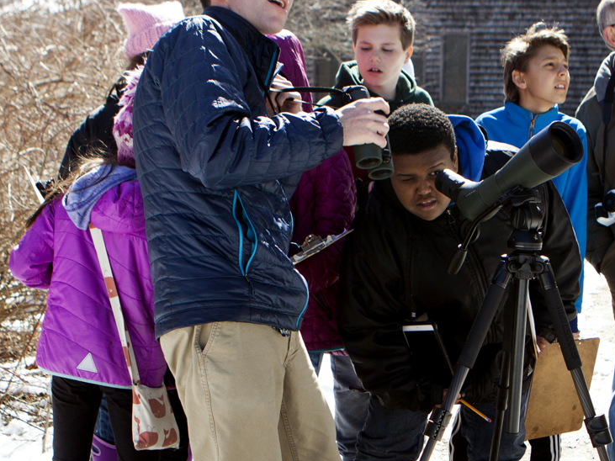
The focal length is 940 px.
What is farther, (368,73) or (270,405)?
(368,73)

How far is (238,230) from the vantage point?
2327mm

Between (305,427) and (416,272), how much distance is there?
26.3 inches

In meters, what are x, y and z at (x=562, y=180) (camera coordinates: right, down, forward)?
(0.91, -0.18, 3.29)

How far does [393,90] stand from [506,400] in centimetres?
124

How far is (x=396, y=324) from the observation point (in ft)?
9.67

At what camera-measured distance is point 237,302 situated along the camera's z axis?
2.31m

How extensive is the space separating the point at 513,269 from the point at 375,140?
24.2 inches

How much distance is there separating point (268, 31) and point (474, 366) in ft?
3.88

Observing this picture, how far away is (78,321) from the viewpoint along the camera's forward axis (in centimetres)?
276

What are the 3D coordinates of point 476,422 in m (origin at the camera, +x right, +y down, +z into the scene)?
(0.58, 0.66, 3.16)

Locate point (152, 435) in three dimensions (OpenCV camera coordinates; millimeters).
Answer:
(-418, 561, 2575)

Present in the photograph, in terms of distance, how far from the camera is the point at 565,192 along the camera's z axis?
331 centimetres

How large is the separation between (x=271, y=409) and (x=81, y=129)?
1114 millimetres

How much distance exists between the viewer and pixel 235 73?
233 cm

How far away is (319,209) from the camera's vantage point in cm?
306

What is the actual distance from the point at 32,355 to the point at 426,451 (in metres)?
3.40

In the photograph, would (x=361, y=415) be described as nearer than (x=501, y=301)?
No

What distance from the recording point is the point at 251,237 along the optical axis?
2.34 m

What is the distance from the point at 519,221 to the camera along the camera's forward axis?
2.50 m
